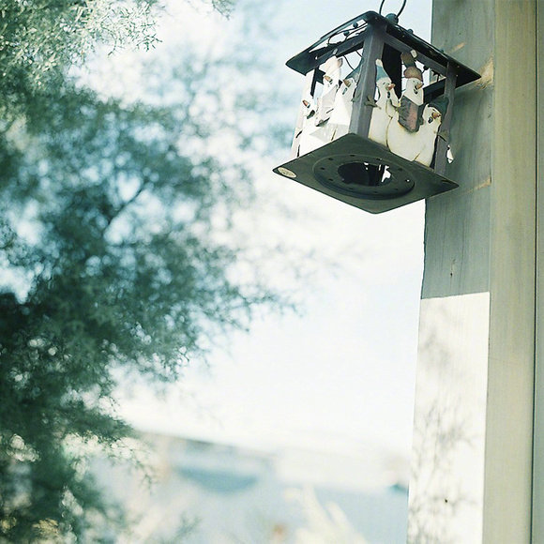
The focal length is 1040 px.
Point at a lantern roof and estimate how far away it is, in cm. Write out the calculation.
Pixel: (391, 37)
Endpoints: (288, 60), (479, 75)
Span in pixels = sqrt((479 - 288)**2 + (75 - 60)**2) = 192 px
Actual span ~ 19.0 cm
Depth = focal length * actual span / span in pixels = 1040 * 19.0 / 192 = 102.9 cm
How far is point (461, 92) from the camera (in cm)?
110.7
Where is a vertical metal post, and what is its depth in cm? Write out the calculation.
Pixel: (367, 81)
Endpoints: (358, 134), (376, 24)
Span in pixels = sqrt((376 - 358)**2 + (134 - 24)**2) = 111 px
Actual span ~ 10.4 cm
Depth = focal length * actual span / span in pixels = 1040 * 10.4 / 111 = 97.4 cm
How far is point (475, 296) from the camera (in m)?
1.028
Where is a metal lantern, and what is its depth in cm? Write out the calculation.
Pixel: (373, 114)
Endpoints: (362, 208), (388, 15)
Span in pixels = sqrt((388 - 362)**2 + (208 - 15)**2) = 195 px
Actual span ~ 19.1 cm
Depth = focal length * actual span / span in pixels = 1040 * 19.1 / 195 = 101.9 cm
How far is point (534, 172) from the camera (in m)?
1.093
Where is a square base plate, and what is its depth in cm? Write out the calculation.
Pixel: (360, 174)
Endpoints: (274, 169), (458, 186)
Span in pixels = sqrt((458 - 274)**2 + (186 - 169)**2) = 185 px
Actual span ~ 18.4 cm
Depth = focal length * actual span / span in pixels = 1040 * 18.4 / 185 = 103.4 cm
